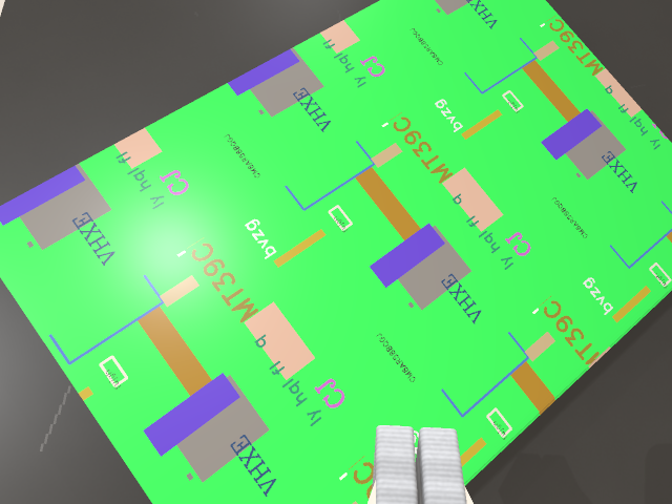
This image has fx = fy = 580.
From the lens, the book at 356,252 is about 18.5 centimeters away.
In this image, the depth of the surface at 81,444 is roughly 17.7 centimeters.
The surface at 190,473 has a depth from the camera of 16.0 centimeters.
